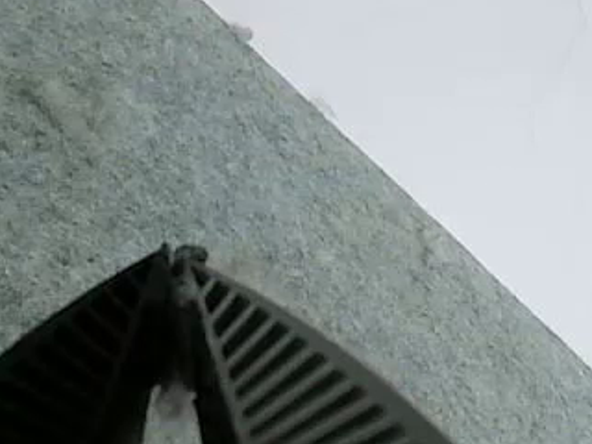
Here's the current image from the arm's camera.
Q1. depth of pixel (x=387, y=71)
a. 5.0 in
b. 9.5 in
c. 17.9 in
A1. c. 17.9 in

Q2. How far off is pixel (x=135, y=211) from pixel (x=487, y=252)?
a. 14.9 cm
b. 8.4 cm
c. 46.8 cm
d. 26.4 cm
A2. d. 26.4 cm

